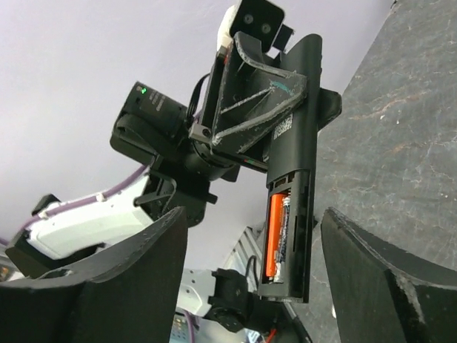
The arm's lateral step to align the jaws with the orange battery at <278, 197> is 1.2 cm to the right.
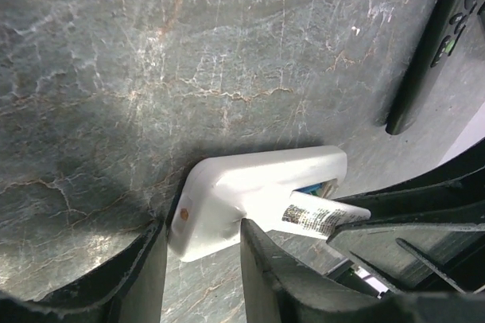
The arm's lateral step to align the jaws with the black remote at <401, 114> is 15.5 cm to the right.
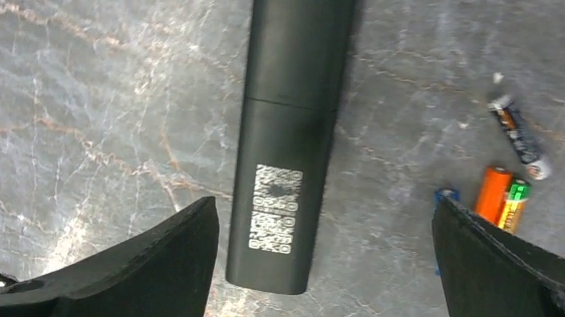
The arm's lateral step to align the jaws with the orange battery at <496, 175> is 7.3 cm to the right.
